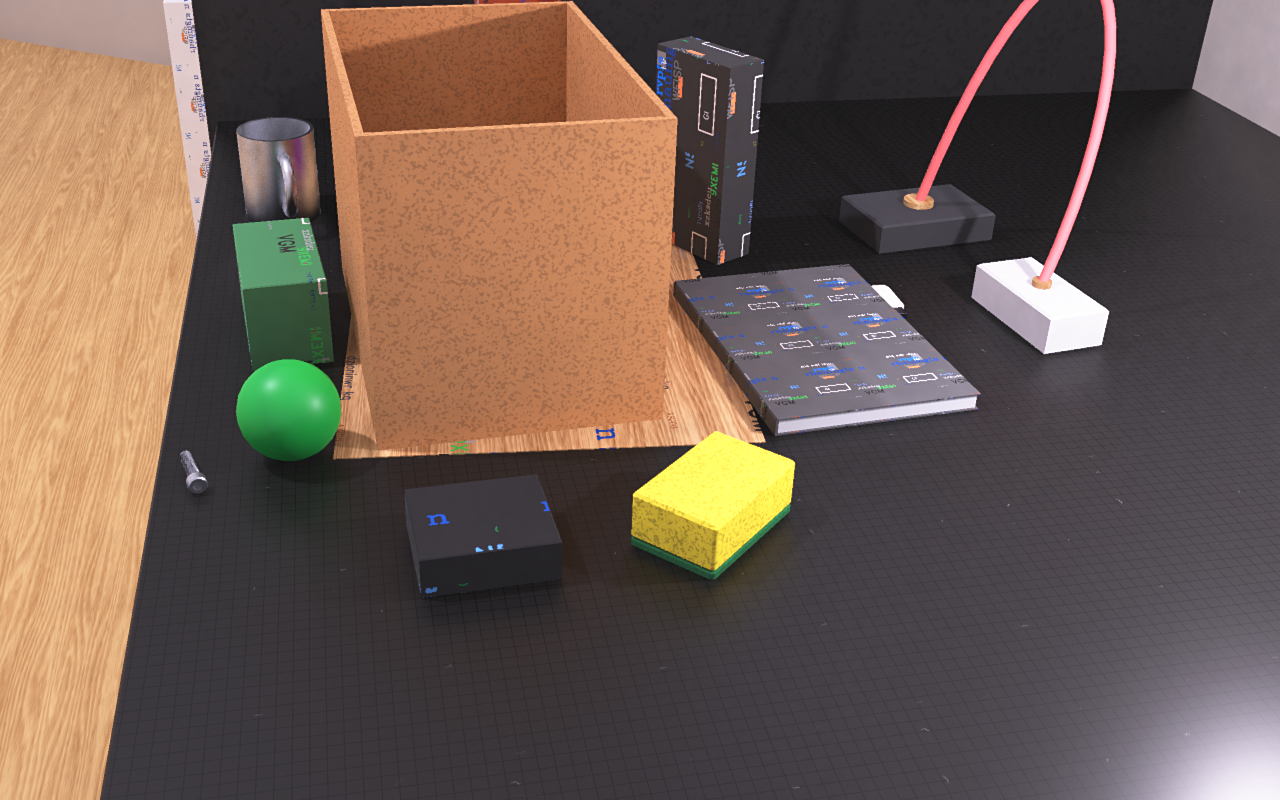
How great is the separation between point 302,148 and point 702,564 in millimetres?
623

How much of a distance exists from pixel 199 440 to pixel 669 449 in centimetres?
31.9

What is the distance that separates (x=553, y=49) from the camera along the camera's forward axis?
1116 mm

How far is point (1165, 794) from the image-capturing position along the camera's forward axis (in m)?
0.671

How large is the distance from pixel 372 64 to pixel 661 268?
13.35 inches

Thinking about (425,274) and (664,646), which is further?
(425,274)

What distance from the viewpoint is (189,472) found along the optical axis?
872mm

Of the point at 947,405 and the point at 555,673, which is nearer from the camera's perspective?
the point at 555,673

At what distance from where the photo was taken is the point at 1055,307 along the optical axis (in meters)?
1.071

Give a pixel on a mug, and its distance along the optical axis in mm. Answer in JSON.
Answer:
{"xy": [279, 169], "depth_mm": 1213}

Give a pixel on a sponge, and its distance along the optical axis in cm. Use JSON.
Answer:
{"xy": [712, 504], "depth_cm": 80.8}

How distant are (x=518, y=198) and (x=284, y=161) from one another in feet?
1.367

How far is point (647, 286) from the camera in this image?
0.910 meters

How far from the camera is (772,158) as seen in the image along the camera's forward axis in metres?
1.443

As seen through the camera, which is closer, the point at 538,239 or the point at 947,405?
the point at 538,239

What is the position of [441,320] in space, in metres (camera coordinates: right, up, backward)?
(-0.129, 0.052, -0.882)

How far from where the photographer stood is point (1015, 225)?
130.4 cm

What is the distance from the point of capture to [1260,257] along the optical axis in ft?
4.121

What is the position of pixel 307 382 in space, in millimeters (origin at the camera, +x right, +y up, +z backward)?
(-213, 11, -872)
